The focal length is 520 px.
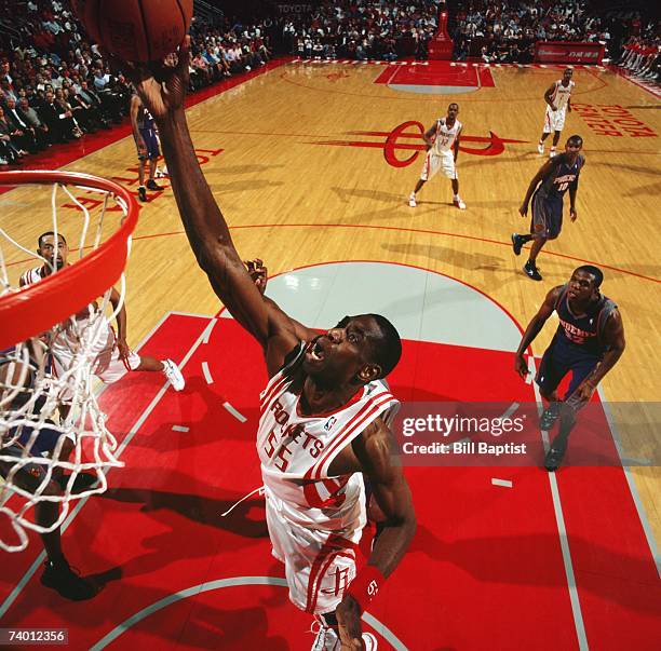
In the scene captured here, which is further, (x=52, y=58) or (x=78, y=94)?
(x=52, y=58)

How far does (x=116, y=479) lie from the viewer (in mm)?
3754

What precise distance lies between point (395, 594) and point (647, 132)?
1320 cm

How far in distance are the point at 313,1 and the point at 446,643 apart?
3112 centimetres

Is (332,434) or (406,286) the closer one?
(332,434)

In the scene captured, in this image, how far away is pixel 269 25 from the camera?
24219 millimetres

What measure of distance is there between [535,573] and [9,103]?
37.8 feet

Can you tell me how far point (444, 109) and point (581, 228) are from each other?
784cm

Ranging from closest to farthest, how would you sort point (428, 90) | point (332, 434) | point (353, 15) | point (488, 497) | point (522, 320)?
point (332, 434) → point (488, 497) → point (522, 320) → point (428, 90) → point (353, 15)

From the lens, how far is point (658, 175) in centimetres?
968

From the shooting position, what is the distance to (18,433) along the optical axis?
2.20 meters

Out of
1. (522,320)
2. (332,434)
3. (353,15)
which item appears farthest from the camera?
(353,15)

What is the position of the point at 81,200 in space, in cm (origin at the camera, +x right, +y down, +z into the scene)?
(-387, -195, 815)

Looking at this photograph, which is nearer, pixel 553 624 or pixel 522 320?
pixel 553 624

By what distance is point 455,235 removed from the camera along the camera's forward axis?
728 cm

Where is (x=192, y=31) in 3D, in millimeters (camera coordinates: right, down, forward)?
(-5498, -11729, 20922)

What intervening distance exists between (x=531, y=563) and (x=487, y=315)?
110 inches

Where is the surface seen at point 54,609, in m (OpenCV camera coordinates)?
(-1.55, 1.59, 2.94)

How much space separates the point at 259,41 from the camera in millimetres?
21609

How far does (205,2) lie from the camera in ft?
85.4

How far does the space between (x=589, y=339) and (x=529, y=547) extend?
141cm

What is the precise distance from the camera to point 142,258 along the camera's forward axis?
6.64 meters

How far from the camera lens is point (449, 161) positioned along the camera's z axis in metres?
7.84
